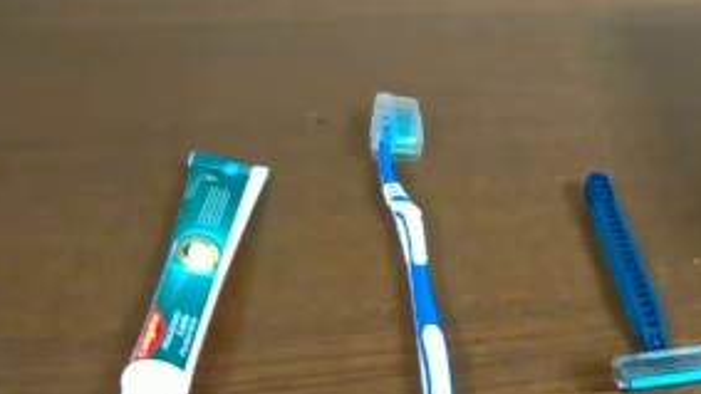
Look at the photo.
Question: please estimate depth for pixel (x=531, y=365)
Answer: 0.280m

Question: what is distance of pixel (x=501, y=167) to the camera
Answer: 0.365m

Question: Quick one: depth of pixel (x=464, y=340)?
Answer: 0.292m

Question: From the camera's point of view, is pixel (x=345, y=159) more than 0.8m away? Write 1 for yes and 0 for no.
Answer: 0

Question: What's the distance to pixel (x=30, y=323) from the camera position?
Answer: 0.323m

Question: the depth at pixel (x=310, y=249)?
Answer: 0.338m

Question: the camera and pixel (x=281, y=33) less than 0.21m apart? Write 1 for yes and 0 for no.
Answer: 0

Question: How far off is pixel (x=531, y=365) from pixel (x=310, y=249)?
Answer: 0.106m

